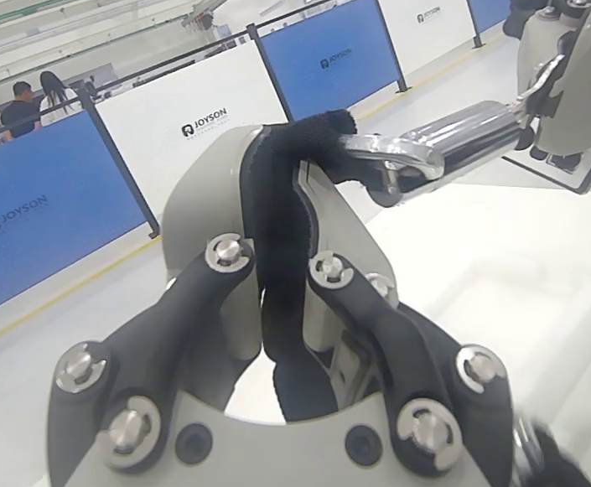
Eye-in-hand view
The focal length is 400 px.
Query: What's the depth to the spot at pixel (x=77, y=37)?
Result: approx. 4.89 m
Query: Find the real distance, not the image one, between the spot at pixel (x=77, y=37) and the spot at pixel (x=146, y=36).
Result: approx. 0.93 m
Query: Give me the depth of the spot at pixel (x=254, y=151).
Result: approx. 0.11 m
Query: Tell me if the spot at pixel (x=170, y=246) is beyond 0.2 m from the camera.
Result: no
Query: Verify: the spot at pixel (x=292, y=221) has smaller depth from the camera than the spot at pixel (x=44, y=256).
Result: yes
Query: Which is more close to camera, the spot at pixel (x=102, y=103) or the spot at pixel (x=146, y=36)?
Result: the spot at pixel (x=102, y=103)
